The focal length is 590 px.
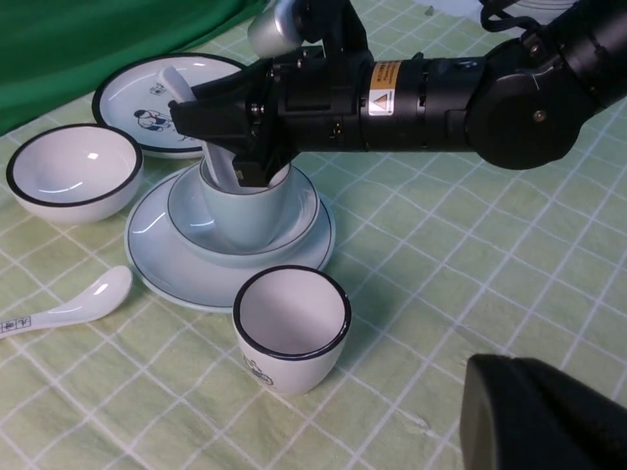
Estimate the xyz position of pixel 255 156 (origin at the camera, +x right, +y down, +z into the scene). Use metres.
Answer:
(-0.039, -0.052, 0.388)

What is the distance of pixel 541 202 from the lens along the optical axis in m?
0.585

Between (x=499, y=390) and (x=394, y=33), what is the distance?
77.5 centimetres

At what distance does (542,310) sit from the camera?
492 mm

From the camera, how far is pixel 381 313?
1.570ft

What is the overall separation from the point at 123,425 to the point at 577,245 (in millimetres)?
416

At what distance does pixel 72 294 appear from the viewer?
472mm

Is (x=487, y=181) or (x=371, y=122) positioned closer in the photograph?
(x=371, y=122)

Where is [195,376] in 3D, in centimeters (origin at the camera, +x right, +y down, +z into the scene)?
(-8.6, 10.4, 42.7)

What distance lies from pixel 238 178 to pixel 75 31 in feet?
1.162

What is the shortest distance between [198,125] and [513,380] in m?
0.341

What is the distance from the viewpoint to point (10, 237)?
50.8 centimetres

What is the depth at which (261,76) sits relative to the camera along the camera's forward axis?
15.49 inches

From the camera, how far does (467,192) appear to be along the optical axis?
58.9cm

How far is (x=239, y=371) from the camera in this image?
43.2cm

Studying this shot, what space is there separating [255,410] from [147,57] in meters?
0.476

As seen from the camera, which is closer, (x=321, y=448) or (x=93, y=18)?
(x=321, y=448)

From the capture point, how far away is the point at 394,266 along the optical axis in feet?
1.688

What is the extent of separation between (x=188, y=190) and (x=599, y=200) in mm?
397

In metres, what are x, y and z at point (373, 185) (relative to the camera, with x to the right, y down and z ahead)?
(0.059, -0.049, 0.587)

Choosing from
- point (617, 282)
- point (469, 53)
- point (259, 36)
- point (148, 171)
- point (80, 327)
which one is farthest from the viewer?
point (469, 53)

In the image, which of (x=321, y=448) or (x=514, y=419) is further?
(x=321, y=448)

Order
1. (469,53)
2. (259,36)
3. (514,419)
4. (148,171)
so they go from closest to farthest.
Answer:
(514,419)
(259,36)
(148,171)
(469,53)
